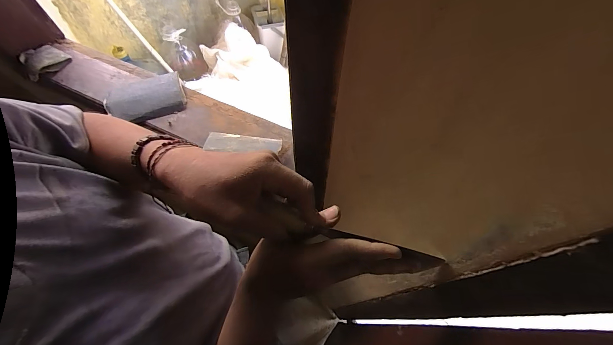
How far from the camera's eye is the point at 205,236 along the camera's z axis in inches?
15.59

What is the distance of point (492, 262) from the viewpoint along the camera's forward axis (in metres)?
0.190

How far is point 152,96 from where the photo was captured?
0.605 m

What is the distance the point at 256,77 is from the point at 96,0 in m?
0.769

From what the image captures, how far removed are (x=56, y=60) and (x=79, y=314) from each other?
73.2 centimetres

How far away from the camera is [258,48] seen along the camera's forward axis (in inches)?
54.60

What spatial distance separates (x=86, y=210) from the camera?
0.767 feet

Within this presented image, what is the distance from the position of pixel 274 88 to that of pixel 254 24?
0.437 m

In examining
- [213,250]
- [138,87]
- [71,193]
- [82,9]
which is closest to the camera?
[71,193]

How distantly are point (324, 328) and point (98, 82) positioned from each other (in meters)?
1.116

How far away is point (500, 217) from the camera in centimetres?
16.3

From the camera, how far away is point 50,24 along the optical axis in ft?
2.304

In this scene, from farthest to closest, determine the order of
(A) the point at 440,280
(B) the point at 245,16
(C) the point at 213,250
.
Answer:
(B) the point at 245,16, (C) the point at 213,250, (A) the point at 440,280

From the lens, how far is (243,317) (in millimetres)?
277

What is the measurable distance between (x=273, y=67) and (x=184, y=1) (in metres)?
0.588

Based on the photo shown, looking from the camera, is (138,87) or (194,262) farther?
(138,87)

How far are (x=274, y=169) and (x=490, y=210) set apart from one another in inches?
5.88

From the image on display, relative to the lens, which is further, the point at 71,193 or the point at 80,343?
the point at 71,193

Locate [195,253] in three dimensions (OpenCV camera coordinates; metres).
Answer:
(-0.136, 0.099, 0.350)

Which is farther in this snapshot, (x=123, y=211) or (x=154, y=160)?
(x=123, y=211)

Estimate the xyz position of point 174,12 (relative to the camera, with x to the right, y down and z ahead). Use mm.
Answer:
(-682, -824, 1469)

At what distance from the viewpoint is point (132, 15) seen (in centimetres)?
139.0

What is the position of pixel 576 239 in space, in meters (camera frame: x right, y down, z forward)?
(0.125, 0.031, 0.131)
